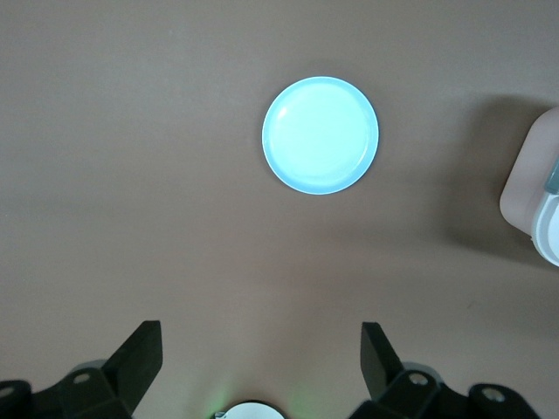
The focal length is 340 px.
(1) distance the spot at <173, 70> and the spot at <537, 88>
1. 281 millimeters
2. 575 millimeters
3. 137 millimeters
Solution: 2. 575 millimeters
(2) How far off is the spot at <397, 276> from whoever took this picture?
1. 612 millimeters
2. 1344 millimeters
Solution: 1. 612 millimeters
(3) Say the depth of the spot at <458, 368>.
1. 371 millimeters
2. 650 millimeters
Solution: 2. 650 millimeters
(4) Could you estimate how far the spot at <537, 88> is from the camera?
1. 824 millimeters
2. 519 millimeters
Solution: 2. 519 millimeters
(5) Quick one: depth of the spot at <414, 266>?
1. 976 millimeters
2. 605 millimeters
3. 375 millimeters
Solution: 2. 605 millimeters
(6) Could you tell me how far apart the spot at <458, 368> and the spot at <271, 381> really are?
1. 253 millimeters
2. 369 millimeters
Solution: 2. 369 millimeters
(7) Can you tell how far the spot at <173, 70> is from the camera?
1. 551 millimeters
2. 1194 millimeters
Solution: 1. 551 millimeters
